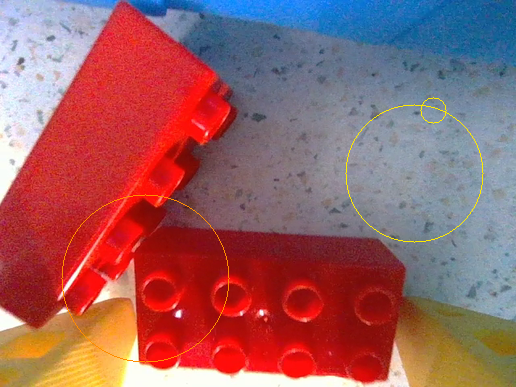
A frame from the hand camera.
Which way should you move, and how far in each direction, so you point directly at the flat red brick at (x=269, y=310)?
About 0.0 inches to the right and 0.6 inches up.
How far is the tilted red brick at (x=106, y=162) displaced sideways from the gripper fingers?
That's 1.1 inches to the left.
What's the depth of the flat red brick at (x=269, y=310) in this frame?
I'd estimate 2.9 inches.
